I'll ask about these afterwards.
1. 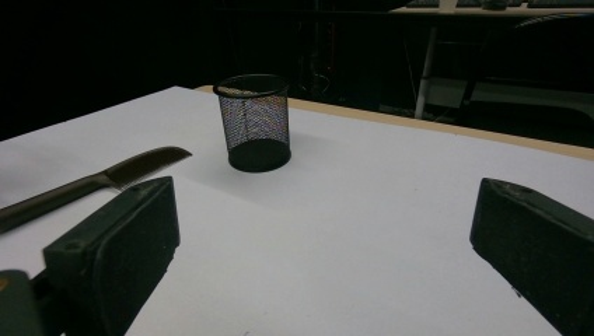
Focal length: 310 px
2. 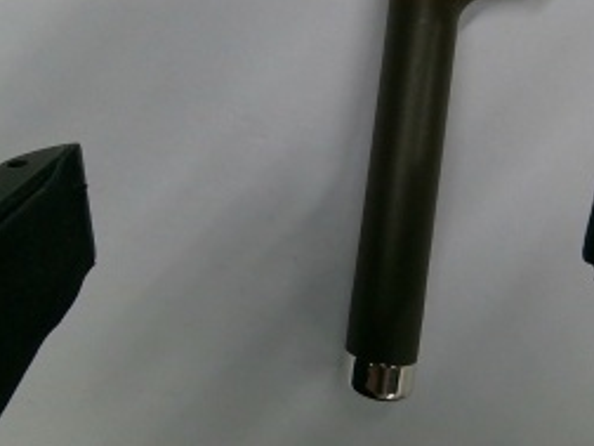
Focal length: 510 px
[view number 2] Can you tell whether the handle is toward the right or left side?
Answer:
right
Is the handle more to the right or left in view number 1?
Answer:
left
